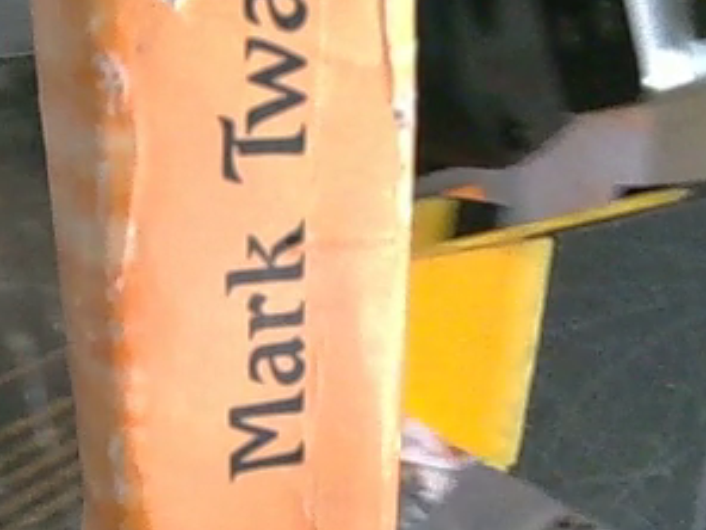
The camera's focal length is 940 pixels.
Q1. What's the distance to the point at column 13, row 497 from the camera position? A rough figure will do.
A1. Approximately 29 cm.

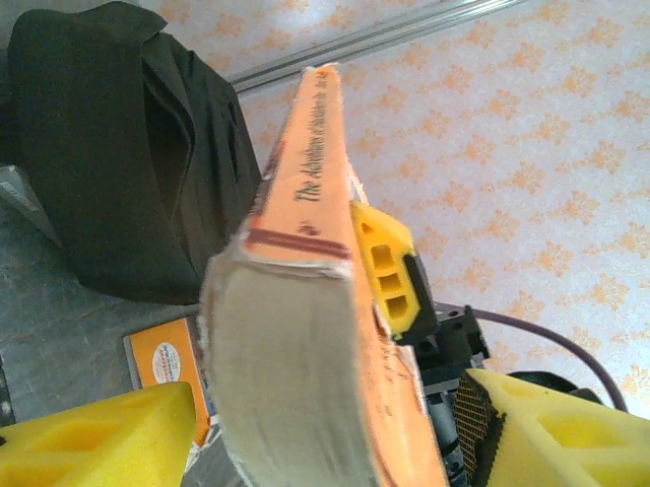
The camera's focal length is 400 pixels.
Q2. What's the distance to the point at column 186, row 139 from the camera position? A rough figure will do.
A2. Approximately 31 cm.

